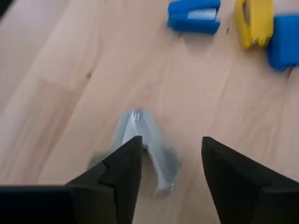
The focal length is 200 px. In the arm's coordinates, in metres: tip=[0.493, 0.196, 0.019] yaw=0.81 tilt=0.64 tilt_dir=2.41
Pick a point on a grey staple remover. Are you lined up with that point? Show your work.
Grey staple remover: pixel (155, 145)
Spot straight below the gripper: (173, 150)
Error right in the picture ~ -0.012 m
Error up in the picture ~ 0.002 m
Picture right, in the arm's axes = (cos(yaw), sin(yaw)) = (cos(0.81), sin(0.81)) = (0.689, 0.724)
Picture up, in the arm's axes = (-sin(yaw), cos(yaw)) = (-0.724, 0.689)
Move = error right * picture right + error up * picture up = -0.012 * (0.689, 0.724) + 0.002 * (-0.724, 0.689) = (-0.010, -0.007) m
Target = tip + move = (0.493, 0.196) + (-0.010, -0.007) = (0.483, 0.189) m
Length of the move = sqrt((-0.010)**2 + (-0.007)**2) = 0.012 m
Lined up (within 0.02 m)? 0.012 < 0.02, so yes
